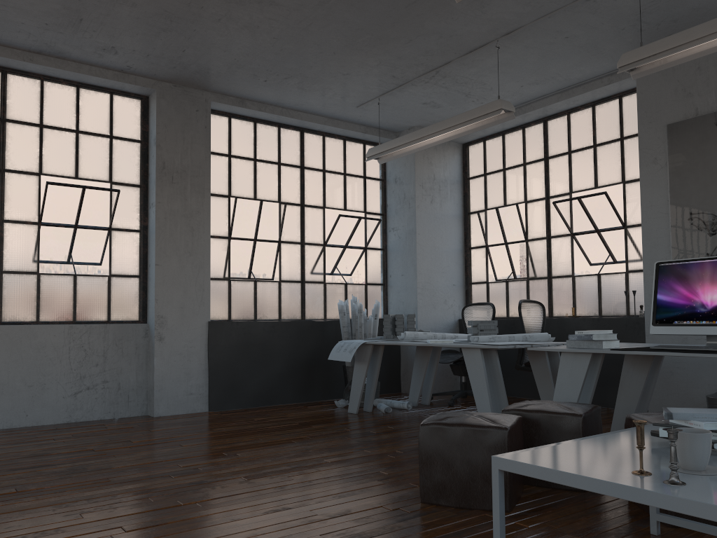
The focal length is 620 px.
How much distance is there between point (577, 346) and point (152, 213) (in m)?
4.12

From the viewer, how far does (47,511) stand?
9.71ft

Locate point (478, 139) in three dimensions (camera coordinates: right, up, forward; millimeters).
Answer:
(1515, 1848, 7831)

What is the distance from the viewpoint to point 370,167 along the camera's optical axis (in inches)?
312

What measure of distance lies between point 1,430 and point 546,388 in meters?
4.57

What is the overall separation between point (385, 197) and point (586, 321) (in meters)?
2.97

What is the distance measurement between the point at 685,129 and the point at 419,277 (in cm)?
322

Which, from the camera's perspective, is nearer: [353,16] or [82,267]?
[353,16]

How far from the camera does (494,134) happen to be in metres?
7.62

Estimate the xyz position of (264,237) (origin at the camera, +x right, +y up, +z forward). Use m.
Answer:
(-1.06, 0.55, 6.95)

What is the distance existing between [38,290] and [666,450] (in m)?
5.27

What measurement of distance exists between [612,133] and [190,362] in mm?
4868

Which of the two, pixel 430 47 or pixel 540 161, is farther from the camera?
pixel 540 161

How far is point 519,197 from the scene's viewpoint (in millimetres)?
7326

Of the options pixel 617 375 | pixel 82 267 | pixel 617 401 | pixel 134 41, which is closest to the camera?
pixel 617 401

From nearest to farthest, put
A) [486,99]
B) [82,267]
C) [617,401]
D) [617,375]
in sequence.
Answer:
1. [617,401]
2. [617,375]
3. [486,99]
4. [82,267]

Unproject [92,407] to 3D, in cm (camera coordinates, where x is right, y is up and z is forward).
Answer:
(-246, -112, 574)

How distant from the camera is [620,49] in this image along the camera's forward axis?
18.0 feet

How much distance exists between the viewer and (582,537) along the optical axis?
2.52 m

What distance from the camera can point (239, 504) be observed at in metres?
3.04

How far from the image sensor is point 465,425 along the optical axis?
9.64 feet

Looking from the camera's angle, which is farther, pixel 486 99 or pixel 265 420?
pixel 486 99

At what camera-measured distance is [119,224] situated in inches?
238
